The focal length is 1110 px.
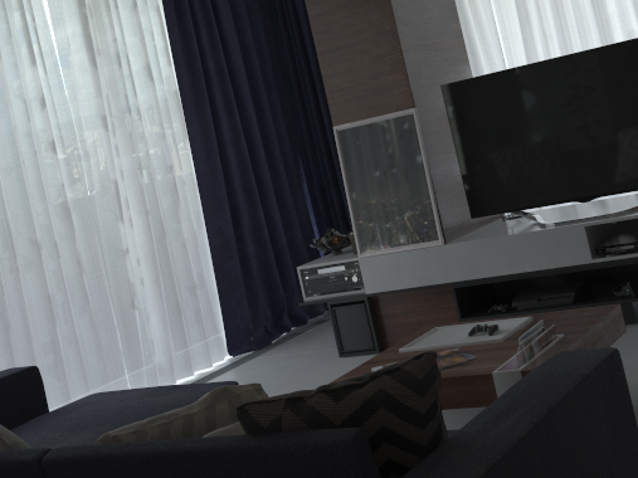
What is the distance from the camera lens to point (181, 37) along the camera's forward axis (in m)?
6.80

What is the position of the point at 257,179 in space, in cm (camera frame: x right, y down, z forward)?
(-40, -39, 725)

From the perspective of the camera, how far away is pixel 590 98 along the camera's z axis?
5266 mm

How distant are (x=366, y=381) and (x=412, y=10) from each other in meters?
3.79

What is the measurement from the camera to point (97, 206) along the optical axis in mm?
6014

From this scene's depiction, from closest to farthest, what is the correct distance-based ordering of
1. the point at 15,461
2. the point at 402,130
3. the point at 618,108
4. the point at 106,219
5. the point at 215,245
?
the point at 15,461, the point at 618,108, the point at 402,130, the point at 106,219, the point at 215,245

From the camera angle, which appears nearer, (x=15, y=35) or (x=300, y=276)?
(x=15, y=35)

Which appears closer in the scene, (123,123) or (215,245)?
(123,123)

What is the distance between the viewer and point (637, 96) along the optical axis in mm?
5149

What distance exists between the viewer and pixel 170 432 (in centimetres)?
255

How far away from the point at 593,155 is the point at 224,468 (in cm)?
349

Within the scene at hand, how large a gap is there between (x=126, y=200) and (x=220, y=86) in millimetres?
1212

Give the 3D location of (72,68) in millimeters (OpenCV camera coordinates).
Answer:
(-1337, -920, 5967)

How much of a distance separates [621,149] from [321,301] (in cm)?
179

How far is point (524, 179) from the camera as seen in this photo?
5524mm

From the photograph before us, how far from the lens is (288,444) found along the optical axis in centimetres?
218

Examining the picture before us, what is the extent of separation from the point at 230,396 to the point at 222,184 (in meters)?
4.34

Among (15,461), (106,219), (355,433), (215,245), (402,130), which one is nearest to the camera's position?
(355,433)

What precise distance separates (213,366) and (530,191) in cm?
224

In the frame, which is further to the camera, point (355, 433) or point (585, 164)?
point (585, 164)

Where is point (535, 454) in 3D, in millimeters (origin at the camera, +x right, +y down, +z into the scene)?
(426, 419, 2264)

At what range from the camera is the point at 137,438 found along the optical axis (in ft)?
8.32

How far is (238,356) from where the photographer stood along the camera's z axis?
6.82m
